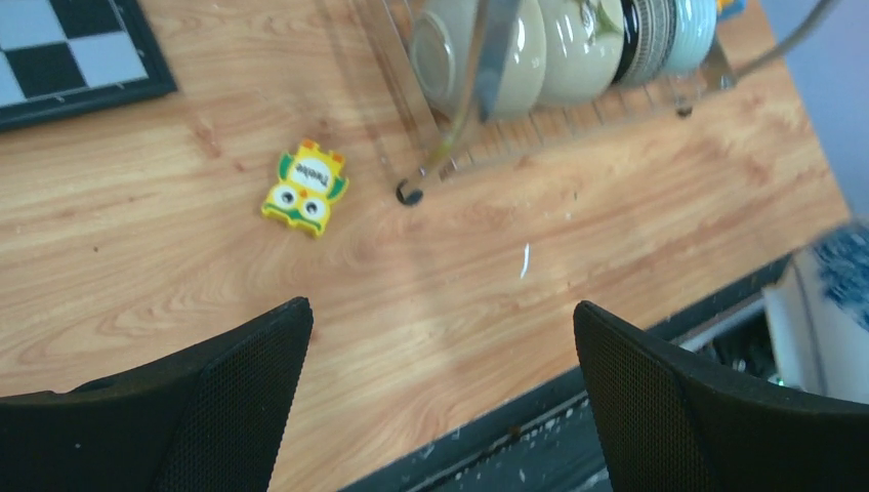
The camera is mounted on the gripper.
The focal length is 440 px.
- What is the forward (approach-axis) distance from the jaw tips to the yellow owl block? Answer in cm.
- 17.1 centimeters forward.
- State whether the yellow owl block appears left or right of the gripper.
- Going by the photo, left.
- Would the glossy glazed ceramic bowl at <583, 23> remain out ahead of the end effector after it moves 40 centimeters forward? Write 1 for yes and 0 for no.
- 0
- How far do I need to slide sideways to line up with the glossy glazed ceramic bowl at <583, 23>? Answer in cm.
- That's 9.7 centimeters to the right.
